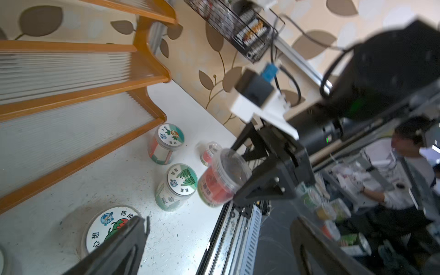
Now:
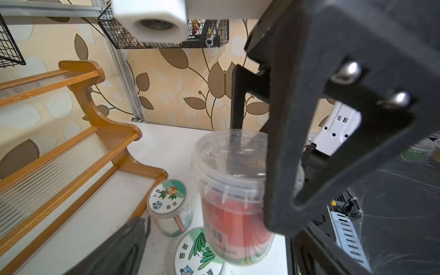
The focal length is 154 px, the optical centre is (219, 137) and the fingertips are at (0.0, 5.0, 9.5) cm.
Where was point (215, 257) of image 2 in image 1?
[192, 185]
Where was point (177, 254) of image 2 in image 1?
[170, 171]
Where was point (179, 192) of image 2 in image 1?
[179, 137]
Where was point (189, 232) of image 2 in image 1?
[180, 165]
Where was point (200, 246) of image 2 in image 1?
[185, 175]
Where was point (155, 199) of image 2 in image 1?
[162, 132]
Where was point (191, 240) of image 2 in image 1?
[180, 169]
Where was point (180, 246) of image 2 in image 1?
[173, 168]
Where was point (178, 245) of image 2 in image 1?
[171, 166]
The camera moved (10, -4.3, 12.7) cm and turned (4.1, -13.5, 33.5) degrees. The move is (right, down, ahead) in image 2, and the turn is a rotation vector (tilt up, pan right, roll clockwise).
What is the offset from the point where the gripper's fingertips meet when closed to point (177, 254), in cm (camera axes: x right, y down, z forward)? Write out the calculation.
In image 1: (170, 171)
Lens distortion: small, but non-square pixels can throw off triangulation
Depth by eye ≈ 23.9 cm
Right of the camera ≈ -6.5 cm
Down from the camera ≈ 17.1 cm
From the fingertips = (right, down, depth) - fingertips = (-6.5, 17.1, 23.9) - (0.0, 5.0, 9.5) = (-6.5, 12.1, 14.4) cm
Between the fingers? no
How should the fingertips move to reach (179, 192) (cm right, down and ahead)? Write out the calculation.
In image 1: (179, 137)
Lens distortion: small
With the camera's turn undone = (179, 137) rotated by (-4.1, 13.5, -33.5) degrees = (224, 159)
Disparity in x = 224 - 179 = 45 px
Pixels from centre = 224 - 219 = 5 px
Depth = (focal length · move right - pixels from centre · move ahead) / disparity = (154 · 10 - 5 · 12.7) / 45 = (1540 - 63.5) / 45 = 1476.5 / 45 = 32.8 cm
Right of the camera ≈ -8.6 cm
Down from the camera ≈ 11.1 cm
From the fingertips = (right, down, depth) - fingertips = (-8.6, 11.1, 32.8) - (0.0, 5.0, 9.5) = (-8.6, 6.1, 23.3) cm
Between the fingers? no
